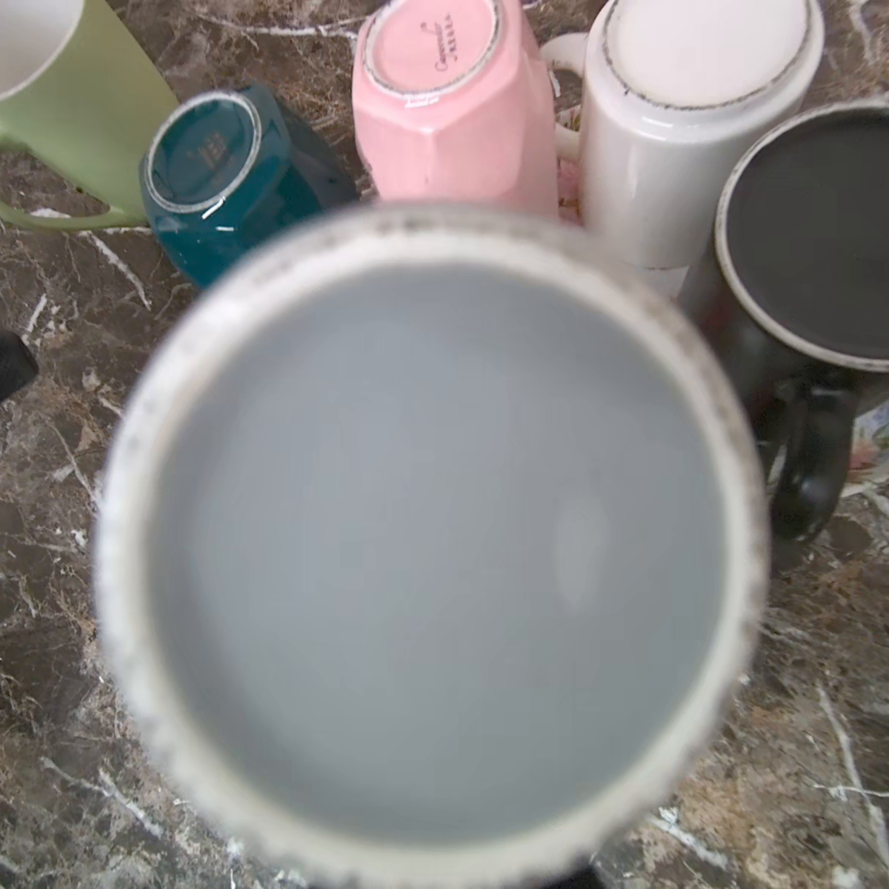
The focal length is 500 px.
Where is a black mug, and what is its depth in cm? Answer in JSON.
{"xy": [875, 264], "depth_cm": 13.6}
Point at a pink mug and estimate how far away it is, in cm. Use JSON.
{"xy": [455, 137], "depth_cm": 16.2}
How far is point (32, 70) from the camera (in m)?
0.272
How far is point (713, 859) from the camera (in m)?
0.192
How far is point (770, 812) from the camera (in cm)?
19.2
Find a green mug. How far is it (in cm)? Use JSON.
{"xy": [50, 69], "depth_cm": 22.7}
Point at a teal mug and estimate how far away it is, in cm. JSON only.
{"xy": [243, 171], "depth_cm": 16.6}
